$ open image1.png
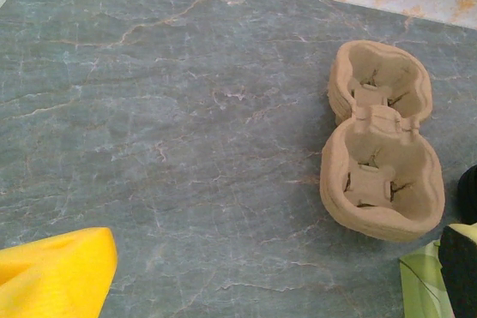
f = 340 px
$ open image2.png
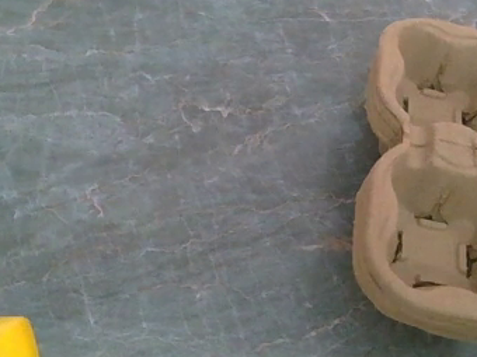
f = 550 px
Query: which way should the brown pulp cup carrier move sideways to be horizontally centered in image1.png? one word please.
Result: left
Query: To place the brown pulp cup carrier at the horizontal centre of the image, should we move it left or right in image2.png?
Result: left
